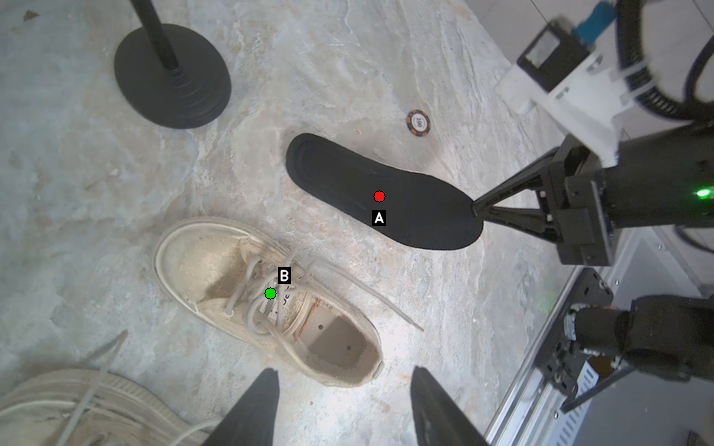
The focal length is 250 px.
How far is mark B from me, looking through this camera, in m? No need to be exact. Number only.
0.20
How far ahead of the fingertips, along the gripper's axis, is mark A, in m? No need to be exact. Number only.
0.24
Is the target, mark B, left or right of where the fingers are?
left
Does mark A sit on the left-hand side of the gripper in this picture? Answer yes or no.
no
